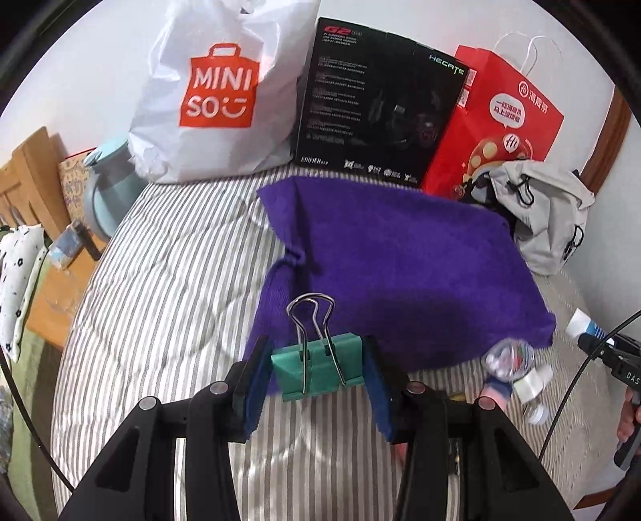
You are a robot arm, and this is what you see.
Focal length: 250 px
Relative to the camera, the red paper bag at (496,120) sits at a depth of 22.9 centimetres.
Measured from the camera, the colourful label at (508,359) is 16.5 centimetres away.
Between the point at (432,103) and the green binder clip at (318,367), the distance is 35.5 centimetres.
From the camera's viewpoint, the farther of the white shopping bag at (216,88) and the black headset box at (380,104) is the black headset box.
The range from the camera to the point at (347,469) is 14.0 centimetres.
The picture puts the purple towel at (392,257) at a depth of 26.2 centimetres.
